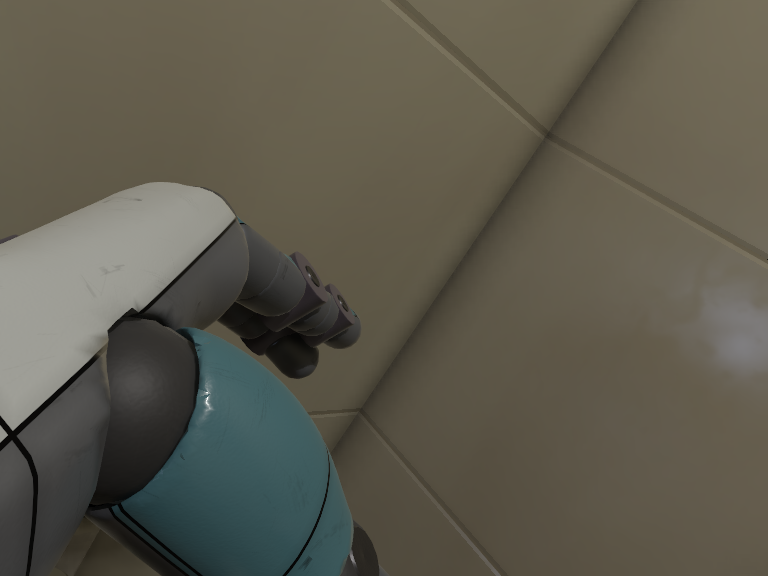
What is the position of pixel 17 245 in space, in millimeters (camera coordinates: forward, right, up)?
(92, -57, 7)

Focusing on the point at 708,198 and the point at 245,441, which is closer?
the point at 245,441

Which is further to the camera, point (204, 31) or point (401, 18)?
point (401, 18)

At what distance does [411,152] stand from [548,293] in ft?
0.545

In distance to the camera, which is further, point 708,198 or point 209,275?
point 708,198

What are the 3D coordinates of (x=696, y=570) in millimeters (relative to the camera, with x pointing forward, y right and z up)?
(385, 205, -185)

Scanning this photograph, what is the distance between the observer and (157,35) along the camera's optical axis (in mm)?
245

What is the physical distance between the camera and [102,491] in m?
0.089

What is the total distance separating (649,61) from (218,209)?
0.411 m

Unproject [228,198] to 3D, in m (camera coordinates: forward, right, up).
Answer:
(0.317, -0.084, 0.048)

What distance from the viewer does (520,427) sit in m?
0.467

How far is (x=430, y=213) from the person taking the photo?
44.5cm

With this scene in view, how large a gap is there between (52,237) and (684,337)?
0.408 m

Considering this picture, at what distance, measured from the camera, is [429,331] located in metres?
0.528

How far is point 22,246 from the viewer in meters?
0.091

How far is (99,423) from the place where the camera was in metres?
0.081

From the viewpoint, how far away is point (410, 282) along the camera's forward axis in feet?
1.589

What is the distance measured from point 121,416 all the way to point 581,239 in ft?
1.383

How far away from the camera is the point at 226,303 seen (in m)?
0.139

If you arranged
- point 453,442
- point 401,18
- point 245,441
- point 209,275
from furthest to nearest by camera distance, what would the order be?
point 453,442, point 401,18, point 209,275, point 245,441

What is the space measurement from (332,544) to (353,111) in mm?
271

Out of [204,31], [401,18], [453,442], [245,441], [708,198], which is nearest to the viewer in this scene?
[245,441]

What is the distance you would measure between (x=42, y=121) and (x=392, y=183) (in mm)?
214
